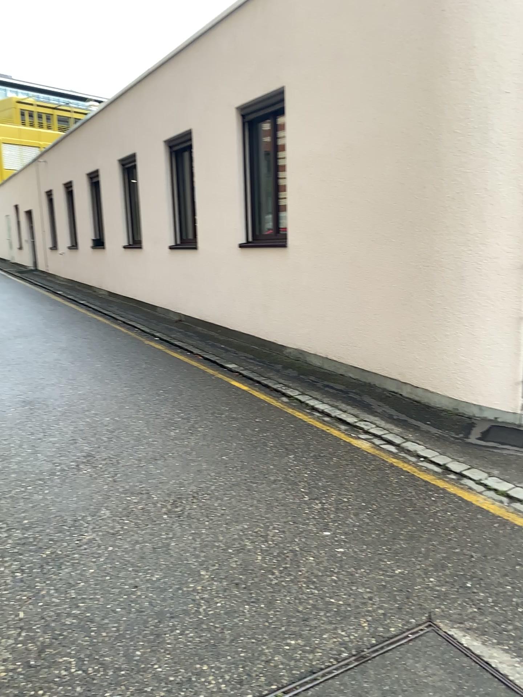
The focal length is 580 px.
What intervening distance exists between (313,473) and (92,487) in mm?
1392

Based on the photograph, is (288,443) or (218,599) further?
(288,443)

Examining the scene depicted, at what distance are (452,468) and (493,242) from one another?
181cm

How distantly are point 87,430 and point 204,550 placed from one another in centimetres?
195

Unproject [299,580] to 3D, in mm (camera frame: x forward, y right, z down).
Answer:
(2623, 178, 1084)

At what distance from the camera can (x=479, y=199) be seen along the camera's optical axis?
451 centimetres

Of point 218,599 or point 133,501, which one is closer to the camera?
point 218,599

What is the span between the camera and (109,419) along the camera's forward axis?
15.4 feet

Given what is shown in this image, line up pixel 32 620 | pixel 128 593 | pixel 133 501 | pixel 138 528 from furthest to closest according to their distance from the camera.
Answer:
pixel 133 501, pixel 138 528, pixel 128 593, pixel 32 620

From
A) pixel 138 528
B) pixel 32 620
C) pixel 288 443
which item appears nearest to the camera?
pixel 32 620

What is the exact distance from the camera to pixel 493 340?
4.59m

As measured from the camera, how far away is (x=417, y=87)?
15.5ft

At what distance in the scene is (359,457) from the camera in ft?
13.4

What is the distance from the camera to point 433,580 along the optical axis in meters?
2.63

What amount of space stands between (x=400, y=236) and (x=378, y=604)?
332 centimetres

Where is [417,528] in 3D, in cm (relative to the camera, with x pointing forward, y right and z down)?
(310, 84, 100)

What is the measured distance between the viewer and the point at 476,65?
4.39 m

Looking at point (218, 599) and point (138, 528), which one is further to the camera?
point (138, 528)

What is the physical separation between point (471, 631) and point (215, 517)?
1409 millimetres

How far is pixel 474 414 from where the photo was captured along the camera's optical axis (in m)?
4.74

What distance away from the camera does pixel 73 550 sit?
9.25 feet

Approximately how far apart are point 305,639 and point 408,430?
8.50 feet

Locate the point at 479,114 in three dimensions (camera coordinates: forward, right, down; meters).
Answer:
(4.41, 1.67, -1.73)
